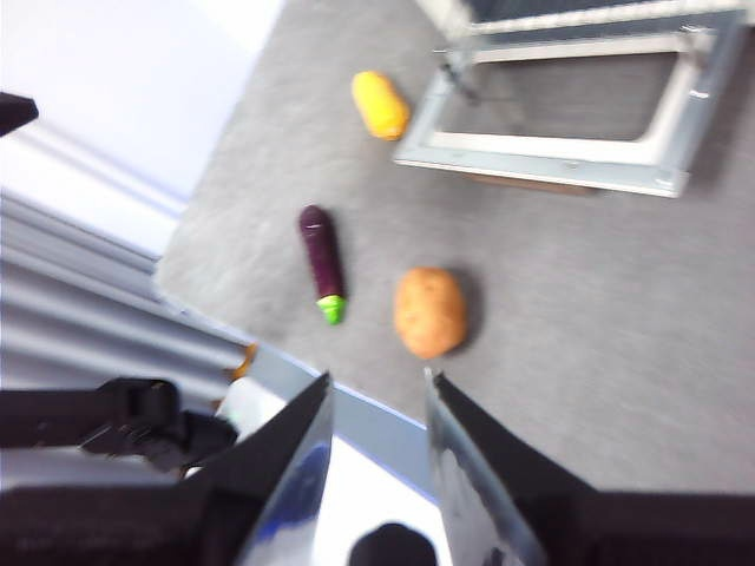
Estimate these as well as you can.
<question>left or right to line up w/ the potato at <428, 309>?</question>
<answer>Right</answer>
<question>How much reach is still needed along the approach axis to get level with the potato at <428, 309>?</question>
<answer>317 millimetres</answer>
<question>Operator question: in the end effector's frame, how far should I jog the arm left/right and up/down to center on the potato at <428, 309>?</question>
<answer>Right by 38 millimetres, then down by 122 millimetres</answer>
